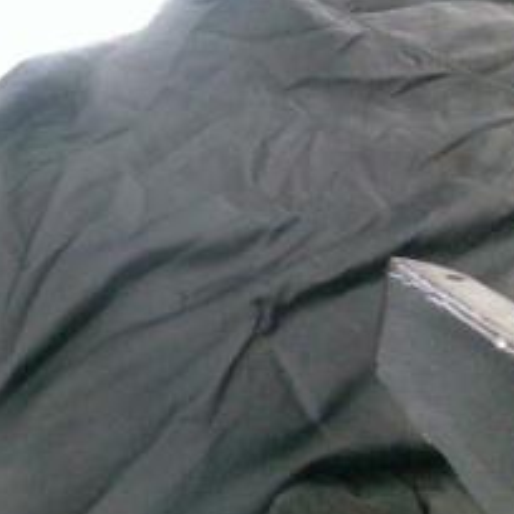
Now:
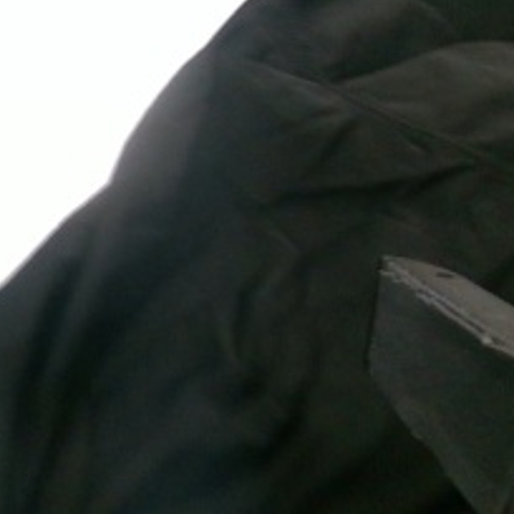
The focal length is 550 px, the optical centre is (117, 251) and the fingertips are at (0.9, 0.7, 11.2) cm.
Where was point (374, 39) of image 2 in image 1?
out of view
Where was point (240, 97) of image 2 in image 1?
[267, 4]
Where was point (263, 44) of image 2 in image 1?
out of view
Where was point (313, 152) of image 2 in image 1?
[328, 54]
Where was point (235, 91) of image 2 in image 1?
[263, 0]
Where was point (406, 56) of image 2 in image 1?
[412, 3]
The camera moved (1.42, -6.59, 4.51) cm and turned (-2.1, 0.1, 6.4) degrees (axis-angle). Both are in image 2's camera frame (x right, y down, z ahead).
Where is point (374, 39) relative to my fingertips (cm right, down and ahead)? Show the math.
In image 1: out of view, so can't triangulate
Depth by eye ≈ 19.8 cm
Right of the camera = (x - centre x) * depth / focal length = (374 - 117) * 19.8 / 550 = 9.3 cm
Down from the camera = (y - centre y) * depth / focal length = (39 - 251) * 19.8 / 550 = -7.6 cm
Offset = (right, down, depth) - fingertips = (9.3, -7.6, 19.8) - (0.9, 0.7, 11.2) = (8.4, -8.3, 8.6) cm
Between the fingers? no
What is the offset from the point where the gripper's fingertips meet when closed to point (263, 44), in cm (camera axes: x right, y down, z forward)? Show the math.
In image 1: out of view, so can't triangulate
Depth by eye ≈ 19.7 cm
Right of the camera = (x - centre x) * depth / focal length = (263 - 117) * 19.7 / 550 = 5.2 cm
Down from the camera = (y - centre y) * depth / focal length = (44 - 251) * 19.7 / 550 = -7.4 cm
Offset = (right, down, depth) - fingertips = (5.2, -7.4, 19.7) - (0.9, 0.7, 11.2) = (4.3, -8.1, 8.5) cm
Between the fingers? no
